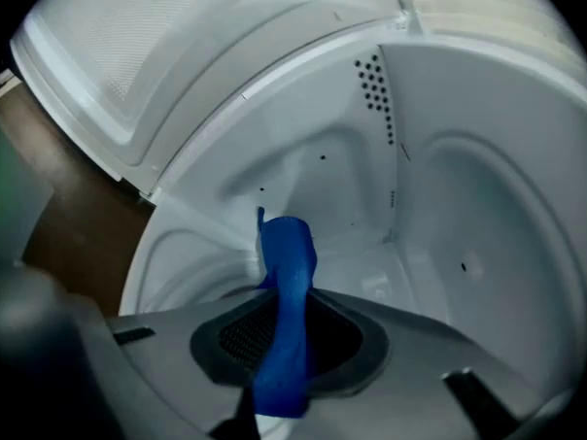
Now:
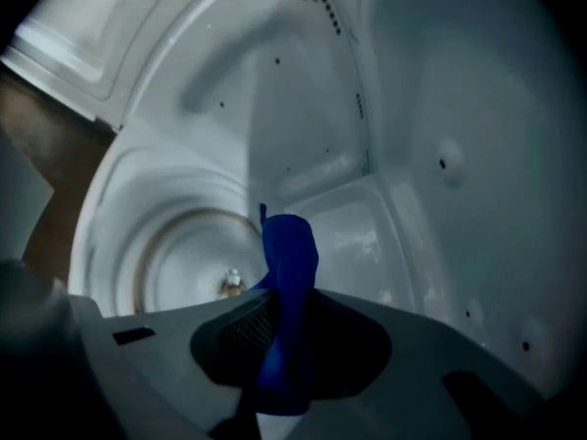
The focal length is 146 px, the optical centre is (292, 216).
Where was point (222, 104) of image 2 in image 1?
[262, 189]
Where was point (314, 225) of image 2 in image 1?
[333, 287]
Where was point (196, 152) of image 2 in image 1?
[231, 229]
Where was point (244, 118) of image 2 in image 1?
[282, 202]
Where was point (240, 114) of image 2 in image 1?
[279, 198]
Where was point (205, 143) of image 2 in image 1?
[241, 220]
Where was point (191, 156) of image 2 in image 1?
[227, 234]
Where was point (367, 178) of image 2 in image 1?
[387, 245]
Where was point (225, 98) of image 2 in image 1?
[266, 184]
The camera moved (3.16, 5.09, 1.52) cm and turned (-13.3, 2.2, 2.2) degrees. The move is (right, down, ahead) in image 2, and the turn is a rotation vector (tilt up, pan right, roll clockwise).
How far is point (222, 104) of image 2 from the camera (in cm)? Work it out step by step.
Same point in image 1: (262, 189)
Lens distortion: too large to triangulate
Depth ≈ 10.9 cm
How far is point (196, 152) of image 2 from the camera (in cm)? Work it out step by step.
Same point in image 1: (231, 229)
Lens distortion: too large to triangulate
Depth ≈ 13.5 cm
